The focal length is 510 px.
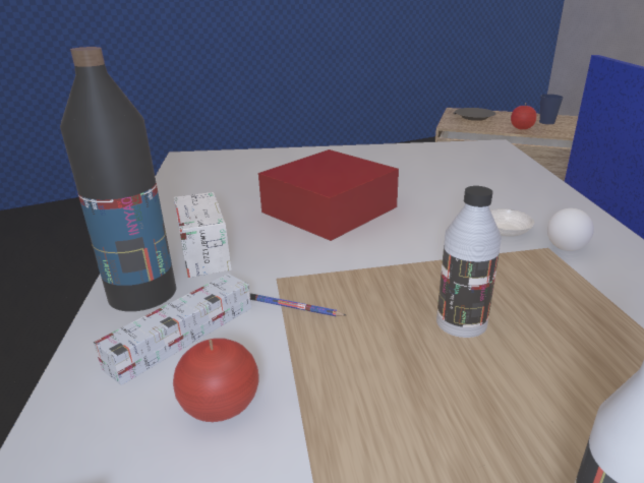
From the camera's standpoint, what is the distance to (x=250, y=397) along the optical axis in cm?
48.8

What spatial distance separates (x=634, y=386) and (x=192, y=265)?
0.582 m

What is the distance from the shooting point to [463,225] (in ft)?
1.820

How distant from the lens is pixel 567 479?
42.7 cm

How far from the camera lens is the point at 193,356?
48.1 cm

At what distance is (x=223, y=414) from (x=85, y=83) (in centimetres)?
37.6

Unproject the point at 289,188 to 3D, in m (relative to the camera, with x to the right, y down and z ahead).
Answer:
(-0.054, -0.088, 0.861)

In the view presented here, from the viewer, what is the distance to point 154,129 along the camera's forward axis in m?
2.776

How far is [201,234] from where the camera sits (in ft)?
2.369

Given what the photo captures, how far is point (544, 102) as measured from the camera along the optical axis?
66.71 inches

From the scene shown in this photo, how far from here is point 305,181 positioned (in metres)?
0.864

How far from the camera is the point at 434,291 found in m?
0.695

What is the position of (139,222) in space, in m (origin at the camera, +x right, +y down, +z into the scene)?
(-0.217, -0.023, 0.629)

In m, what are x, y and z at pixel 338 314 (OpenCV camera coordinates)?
(0.021, 0.092, 0.645)
